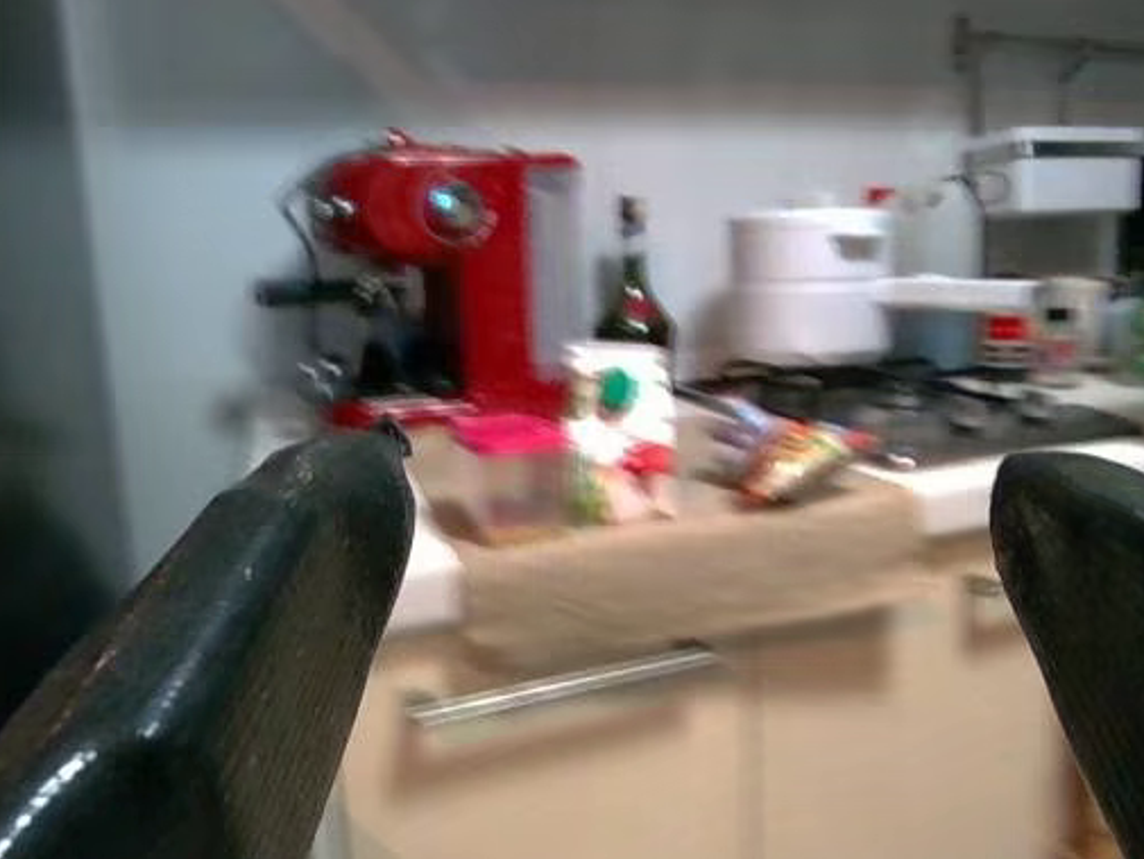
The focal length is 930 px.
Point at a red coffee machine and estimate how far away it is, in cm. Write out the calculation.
Location: (465, 239)
Edge pixels: (261, 284), (578, 271)
Size in the image = sqrt((578 - 261)^2 + (284 - 271)^2) = 317 px
Physical size ≈ 30.4 cm
Distance = focal length * physical size / size in the image = 930 * 30.4 / 317 = 89.2 cm
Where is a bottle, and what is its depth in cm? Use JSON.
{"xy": [635, 318], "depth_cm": 102.9}
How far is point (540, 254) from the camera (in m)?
0.882
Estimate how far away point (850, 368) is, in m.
1.018
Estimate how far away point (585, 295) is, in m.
1.106
